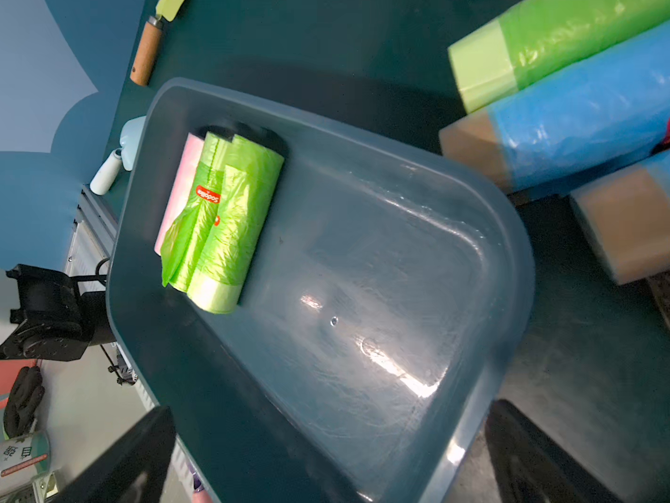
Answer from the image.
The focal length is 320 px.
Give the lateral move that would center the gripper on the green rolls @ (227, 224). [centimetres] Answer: left 8.4 cm
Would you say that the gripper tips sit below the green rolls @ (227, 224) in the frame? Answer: yes
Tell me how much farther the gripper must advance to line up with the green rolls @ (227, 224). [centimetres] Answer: 19.7 cm
